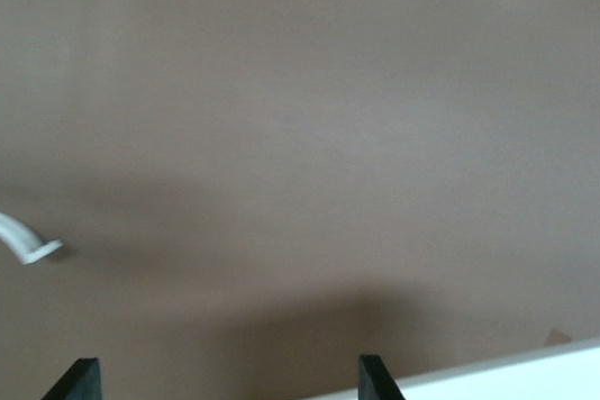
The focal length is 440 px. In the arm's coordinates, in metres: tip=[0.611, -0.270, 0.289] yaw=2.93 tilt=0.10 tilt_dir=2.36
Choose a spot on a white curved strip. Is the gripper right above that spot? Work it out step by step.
White curved strip: at (27, 246)
Where the gripper would land: (226, 221)
Gap right in the picture ≈ -0.195 m
Gap up in the picture ≈ -0.014 m
Picture right, in the arm's axes = (cos(yaw), sin(yaw)) = (cos(2.93), sin(2.93)) = (-0.978, 0.210)
Picture up, in the arm's axes = (-sin(yaw), cos(yaw)) = (-0.210, -0.978)
Move = gap right · picture right + gap up · picture up = -0.195 · (-0.978, 0.210) + (-0.014) · (-0.210, -0.978) = (0.194, -0.027) m
New position = tip + move = (0.611, -0.270) + (0.194, -0.027) = (0.805, -0.297) m
Length of the move = √(0.194² + (-0.027)²) = 0.196 m
Lined up (within 0.02 m)? 0.196 ≥ 0.02, so no
